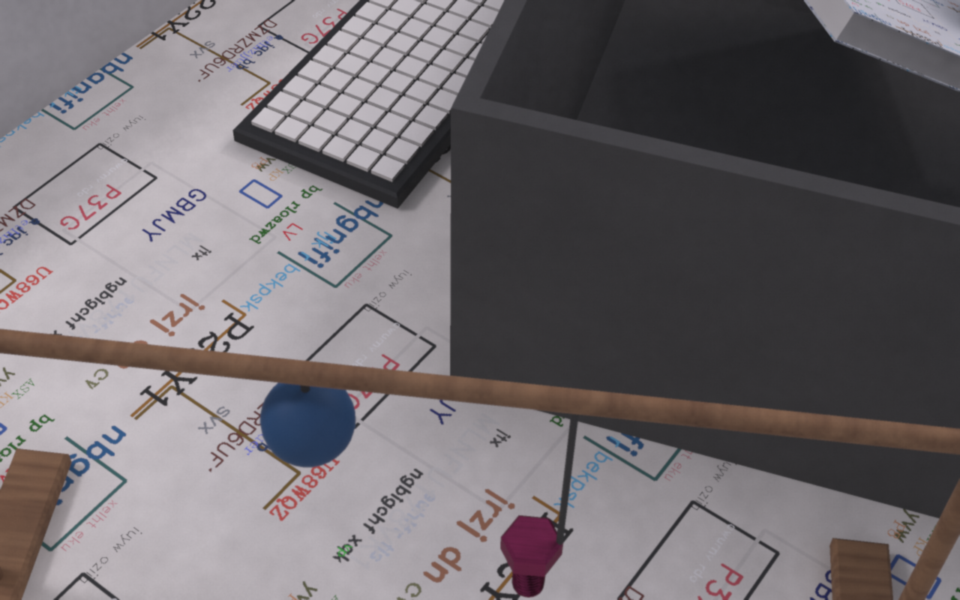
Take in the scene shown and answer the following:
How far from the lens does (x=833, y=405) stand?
0.73 m

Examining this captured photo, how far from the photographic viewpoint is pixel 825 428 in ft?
1.79

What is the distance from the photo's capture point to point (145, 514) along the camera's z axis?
77.1 centimetres

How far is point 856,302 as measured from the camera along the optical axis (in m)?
0.68

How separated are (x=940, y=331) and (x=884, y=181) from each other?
29.3cm

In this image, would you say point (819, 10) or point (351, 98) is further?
point (351, 98)

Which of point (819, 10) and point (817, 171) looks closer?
point (819, 10)

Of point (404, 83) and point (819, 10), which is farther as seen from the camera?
point (404, 83)

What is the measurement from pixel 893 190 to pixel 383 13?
385mm

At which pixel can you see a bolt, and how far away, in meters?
(530, 553), 0.635 meters

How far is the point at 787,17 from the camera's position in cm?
105.6

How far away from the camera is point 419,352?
0.85 metres

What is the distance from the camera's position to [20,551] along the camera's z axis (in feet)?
2.43

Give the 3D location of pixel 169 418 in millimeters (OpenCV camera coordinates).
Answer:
(-180, 68, 813)

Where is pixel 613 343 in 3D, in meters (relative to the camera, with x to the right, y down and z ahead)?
(0.071, 0.023, 0.754)

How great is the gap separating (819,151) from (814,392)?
281 mm

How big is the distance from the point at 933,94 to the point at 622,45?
224 mm

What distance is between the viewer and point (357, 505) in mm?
777
